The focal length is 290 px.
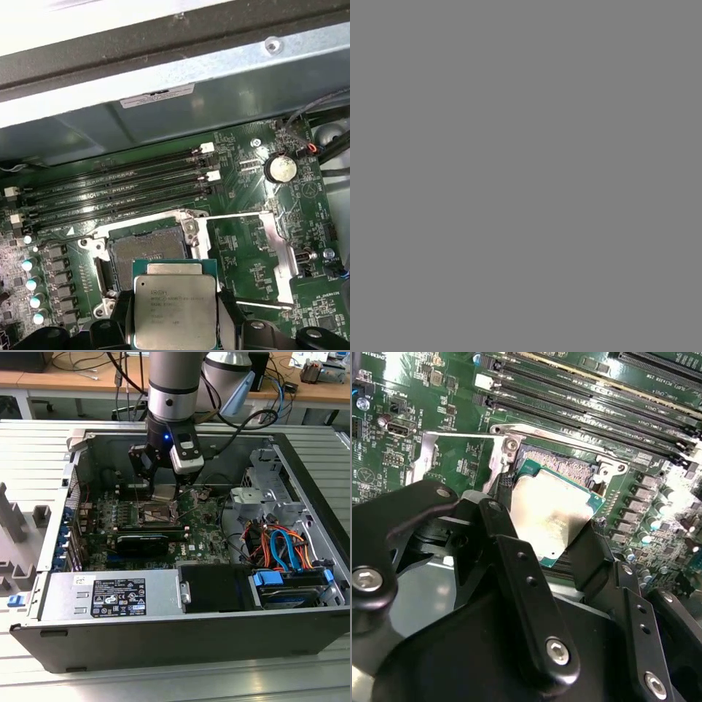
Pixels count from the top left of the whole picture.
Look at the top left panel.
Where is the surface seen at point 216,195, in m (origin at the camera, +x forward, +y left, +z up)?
(0.225, -0.032, -0.016)

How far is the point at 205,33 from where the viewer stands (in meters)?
0.07

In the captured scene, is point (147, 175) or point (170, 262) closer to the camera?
point (170, 262)

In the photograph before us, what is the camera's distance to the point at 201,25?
0.247ft

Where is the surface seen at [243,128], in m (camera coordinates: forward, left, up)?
(0.228, -0.052, 0.036)

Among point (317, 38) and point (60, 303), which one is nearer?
point (317, 38)

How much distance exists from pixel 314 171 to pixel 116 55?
199 millimetres

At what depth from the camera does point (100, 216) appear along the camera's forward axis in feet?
0.72

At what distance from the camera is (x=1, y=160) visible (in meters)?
0.18

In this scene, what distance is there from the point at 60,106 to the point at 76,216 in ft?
0.53

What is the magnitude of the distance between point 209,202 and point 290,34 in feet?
0.52

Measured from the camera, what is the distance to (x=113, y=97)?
7.6 cm

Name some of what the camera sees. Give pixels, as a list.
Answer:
- cpu cover [283, 268]

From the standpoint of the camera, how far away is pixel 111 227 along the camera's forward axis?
0.22 meters

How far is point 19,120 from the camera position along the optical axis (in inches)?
2.93

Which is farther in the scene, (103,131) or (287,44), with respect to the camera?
(103,131)

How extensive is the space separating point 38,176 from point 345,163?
249mm

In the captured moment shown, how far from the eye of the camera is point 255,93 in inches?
5.84
